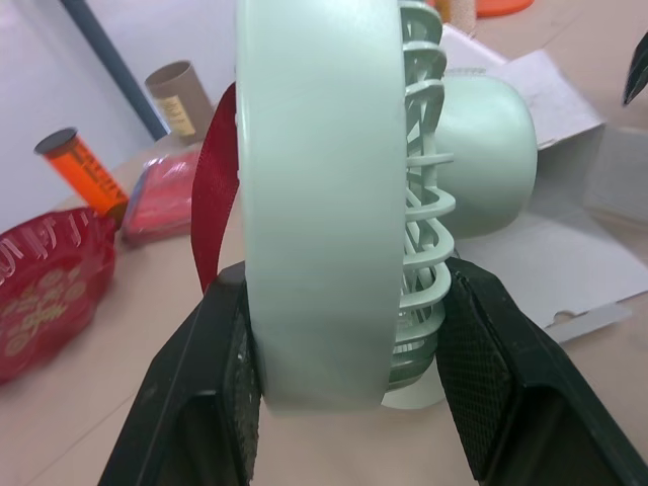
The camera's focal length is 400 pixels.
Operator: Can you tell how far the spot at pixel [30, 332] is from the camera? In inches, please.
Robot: 14.6 inches
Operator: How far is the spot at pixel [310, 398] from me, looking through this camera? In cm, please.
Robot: 7.5 centimeters
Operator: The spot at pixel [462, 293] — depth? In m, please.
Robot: 0.072 meters
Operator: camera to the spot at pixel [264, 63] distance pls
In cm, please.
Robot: 6.1 centimeters
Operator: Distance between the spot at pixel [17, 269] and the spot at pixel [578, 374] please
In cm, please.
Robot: 52.1 centimeters
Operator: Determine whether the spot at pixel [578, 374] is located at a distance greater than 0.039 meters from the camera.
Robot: Yes
